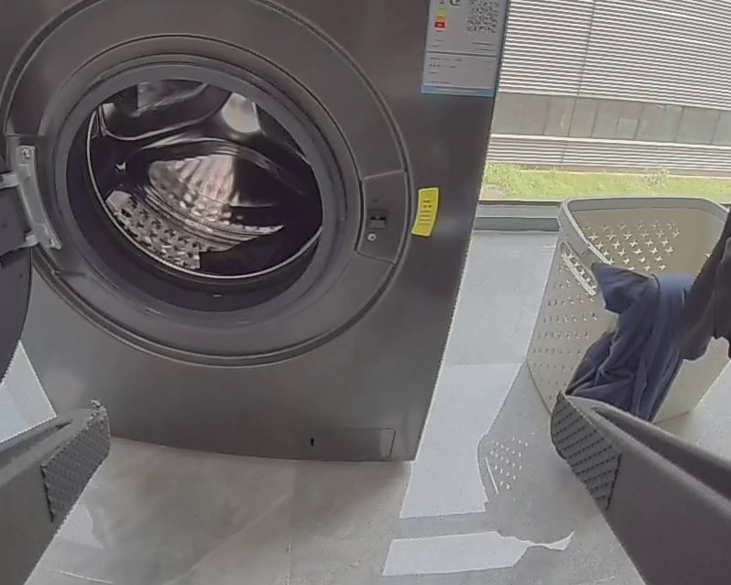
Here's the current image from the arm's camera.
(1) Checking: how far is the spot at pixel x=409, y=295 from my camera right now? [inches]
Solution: approximately 21.1 in
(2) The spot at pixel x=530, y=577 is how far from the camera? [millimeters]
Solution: approximately 647 mm
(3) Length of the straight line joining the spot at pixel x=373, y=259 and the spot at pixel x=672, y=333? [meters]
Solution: approximately 0.422 m
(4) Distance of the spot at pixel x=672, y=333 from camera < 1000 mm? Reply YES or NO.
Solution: YES
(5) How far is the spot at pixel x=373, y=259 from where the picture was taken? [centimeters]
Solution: approximately 50.9 cm
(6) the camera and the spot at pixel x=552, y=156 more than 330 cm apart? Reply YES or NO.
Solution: NO
